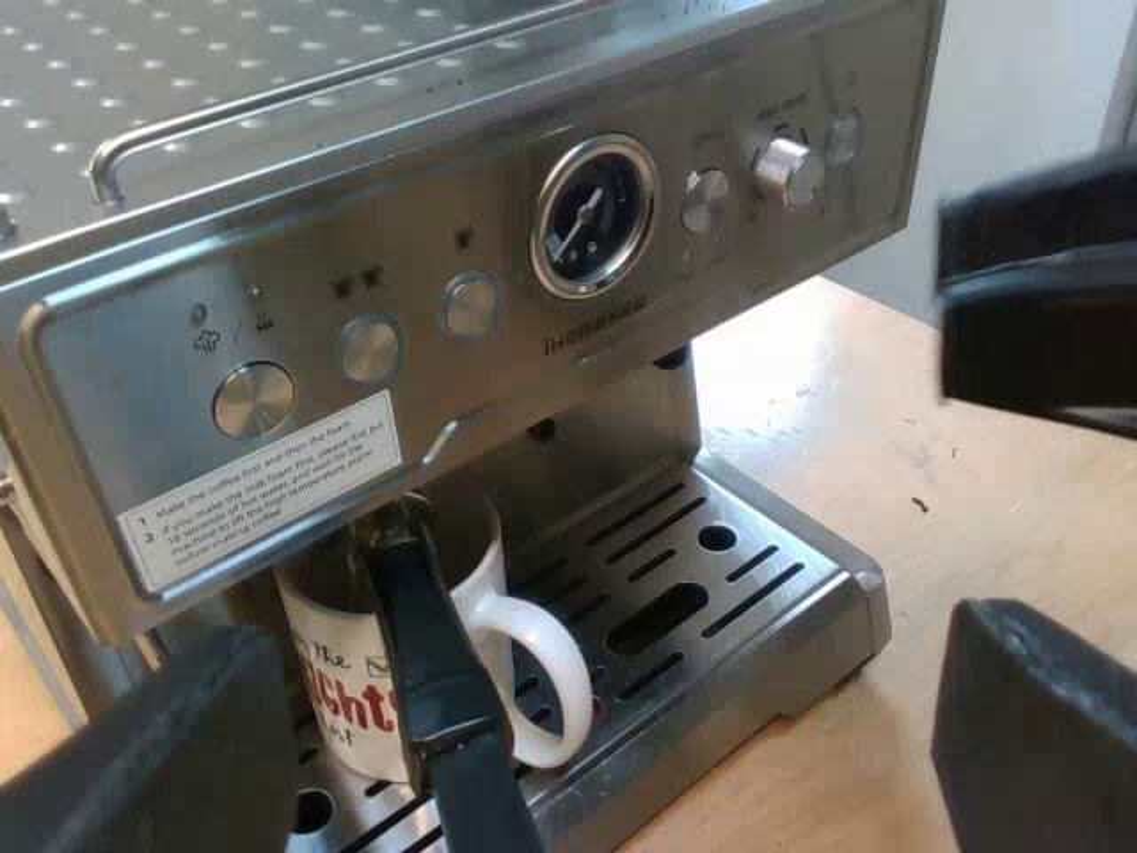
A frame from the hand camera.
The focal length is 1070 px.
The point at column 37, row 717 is 0 inches above the table.
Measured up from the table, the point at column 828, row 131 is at 11 inches.
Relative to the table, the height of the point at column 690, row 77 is 12 inches.
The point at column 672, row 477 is 2 inches above the table.
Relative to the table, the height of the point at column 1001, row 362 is 12 inches.
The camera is 16 inches above the table.
